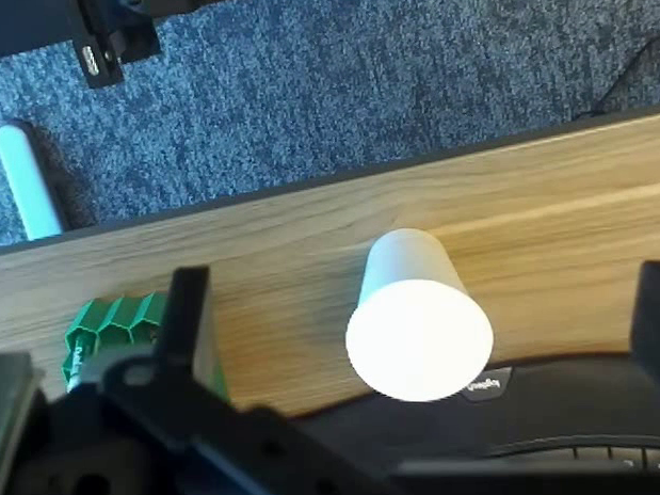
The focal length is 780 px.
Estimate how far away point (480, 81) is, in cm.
131.1
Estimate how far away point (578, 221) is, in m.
0.56
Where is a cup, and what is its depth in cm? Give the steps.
Location: (417, 334)
Opposite edges: (348, 359), (463, 286)
Apparent size = √((463 - 348)² + (359 - 286)²) = 136 px
Actual size ≈ 8.7 cm
Distance = focal length · actual size / apparent size = 780 · 8.7 / 136 = 49.9 cm
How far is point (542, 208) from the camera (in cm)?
55.9
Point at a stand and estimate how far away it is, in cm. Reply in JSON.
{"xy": [117, 319], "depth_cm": 59.0}
